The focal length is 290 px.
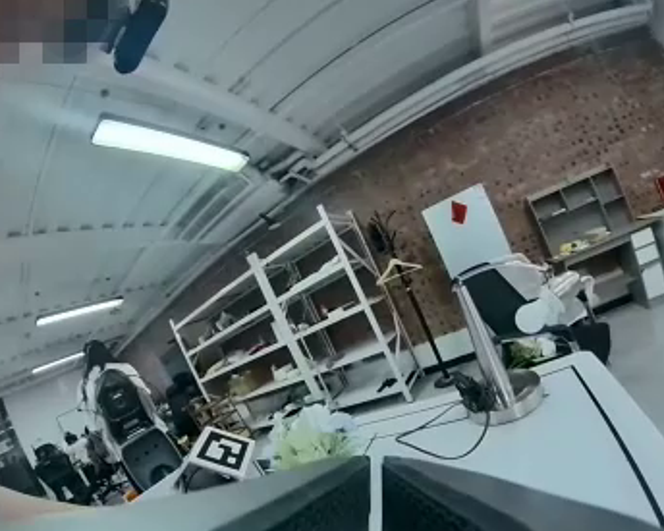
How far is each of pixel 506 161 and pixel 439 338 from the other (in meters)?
1.895

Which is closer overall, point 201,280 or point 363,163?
point 363,163

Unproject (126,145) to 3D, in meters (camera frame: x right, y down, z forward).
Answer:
(-1.259, -0.761, 1.628)

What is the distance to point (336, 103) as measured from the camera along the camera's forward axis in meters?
2.750

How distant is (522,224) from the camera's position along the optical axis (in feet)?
7.865

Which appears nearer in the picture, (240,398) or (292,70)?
(292,70)

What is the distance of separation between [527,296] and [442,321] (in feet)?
4.466

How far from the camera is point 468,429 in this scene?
0.413 meters

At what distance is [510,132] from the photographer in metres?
2.403

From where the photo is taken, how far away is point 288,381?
9.965ft

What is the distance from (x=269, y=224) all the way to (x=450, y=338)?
2.256m

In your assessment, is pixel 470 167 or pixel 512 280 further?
pixel 470 167

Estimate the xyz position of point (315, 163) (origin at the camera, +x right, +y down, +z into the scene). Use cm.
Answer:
(-17.7, -104.0, 298.0)

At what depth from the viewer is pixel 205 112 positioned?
7.111 ft

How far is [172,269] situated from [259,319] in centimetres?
192.9

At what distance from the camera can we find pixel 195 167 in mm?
2731

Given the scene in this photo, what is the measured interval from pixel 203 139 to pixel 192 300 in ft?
11.050

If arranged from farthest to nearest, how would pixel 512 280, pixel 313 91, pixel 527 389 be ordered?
pixel 313 91 > pixel 512 280 > pixel 527 389

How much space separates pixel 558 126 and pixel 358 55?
6.216 feet

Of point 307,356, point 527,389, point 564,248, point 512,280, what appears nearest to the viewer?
point 527,389

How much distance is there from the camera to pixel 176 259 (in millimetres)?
4215

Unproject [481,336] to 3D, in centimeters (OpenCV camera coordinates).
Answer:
(25.6, 11.8, 44.6)

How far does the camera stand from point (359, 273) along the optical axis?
315.2cm
